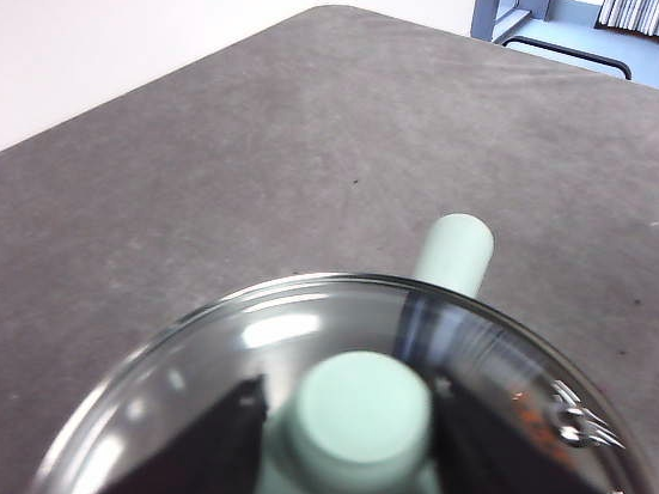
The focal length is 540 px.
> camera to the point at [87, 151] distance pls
505 millimetres.
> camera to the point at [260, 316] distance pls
169 millimetres.
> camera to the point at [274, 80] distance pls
617 millimetres.
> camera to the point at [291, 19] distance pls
749 millimetres.
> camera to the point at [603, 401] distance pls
153 millimetres.
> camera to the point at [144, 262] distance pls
400 millimetres.
